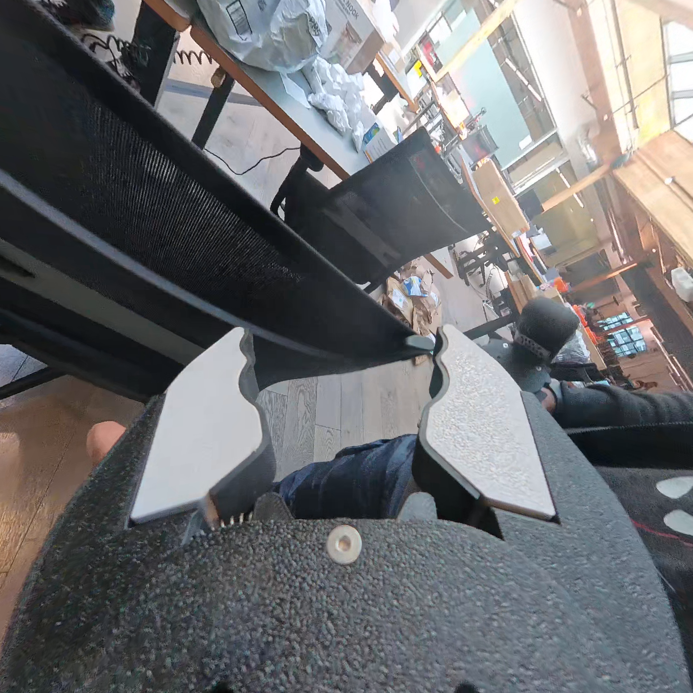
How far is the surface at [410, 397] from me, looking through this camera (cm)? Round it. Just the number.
206

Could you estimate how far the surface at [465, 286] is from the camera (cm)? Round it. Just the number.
421

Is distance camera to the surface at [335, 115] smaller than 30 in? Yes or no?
No.

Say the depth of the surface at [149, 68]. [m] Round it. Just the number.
0.99

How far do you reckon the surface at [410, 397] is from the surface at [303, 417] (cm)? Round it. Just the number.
96

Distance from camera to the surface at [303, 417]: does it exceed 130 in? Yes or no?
No.

